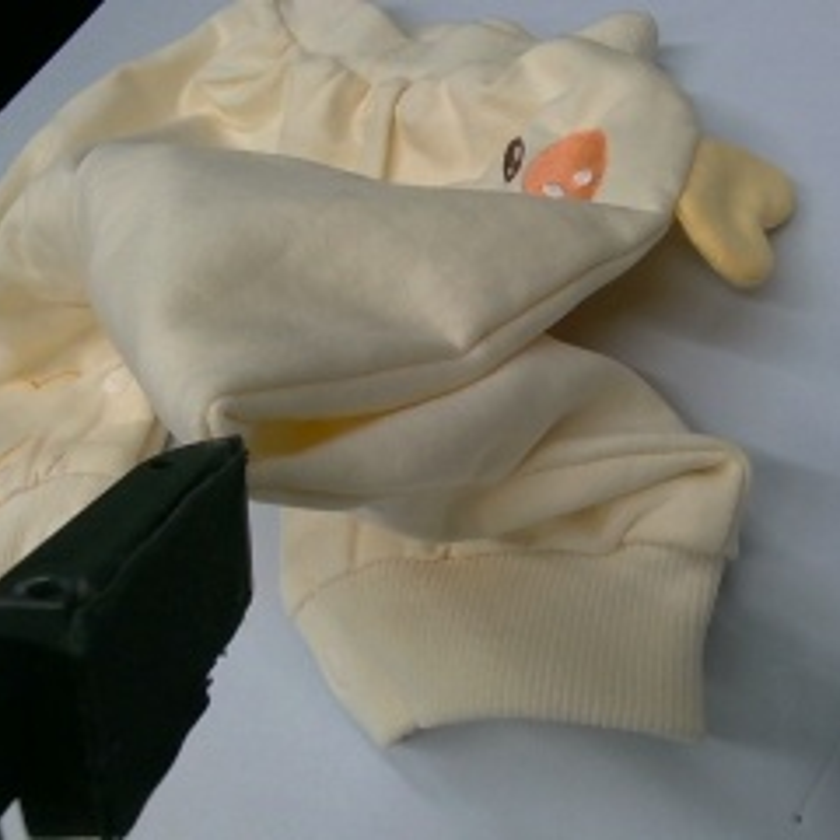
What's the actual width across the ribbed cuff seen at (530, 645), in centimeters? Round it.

About 3 centimeters, judging by the image.

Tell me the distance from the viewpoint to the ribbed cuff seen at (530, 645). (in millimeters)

Estimated at 146 millimeters.

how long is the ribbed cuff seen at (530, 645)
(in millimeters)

Maybe 79 millimeters.

